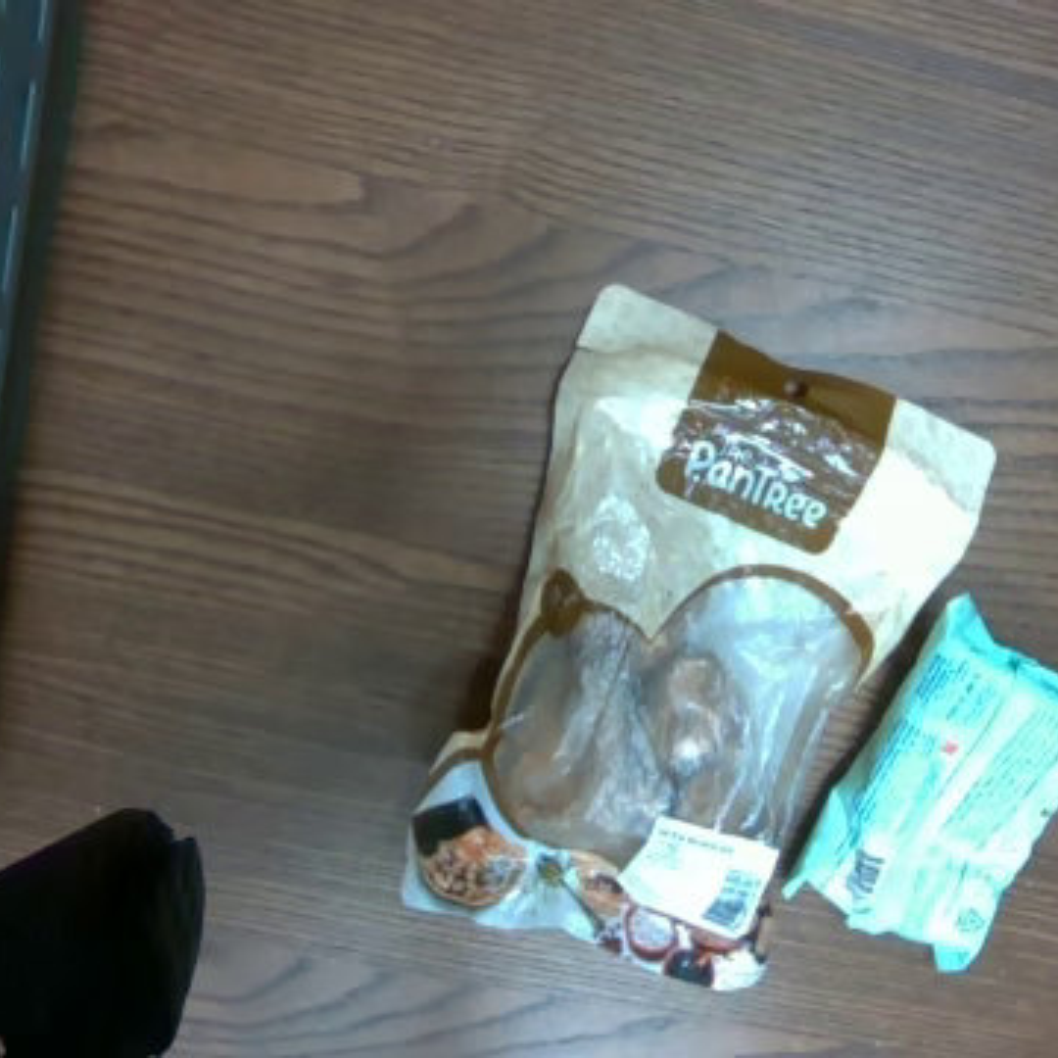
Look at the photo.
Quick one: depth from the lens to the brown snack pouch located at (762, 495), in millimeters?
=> 335 mm.
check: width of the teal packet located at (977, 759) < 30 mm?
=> No.
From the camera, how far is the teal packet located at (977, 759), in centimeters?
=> 33.8 cm.
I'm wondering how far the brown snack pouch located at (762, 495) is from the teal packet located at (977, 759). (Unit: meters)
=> 0.121 m.
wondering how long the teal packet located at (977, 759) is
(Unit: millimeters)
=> 115 mm.
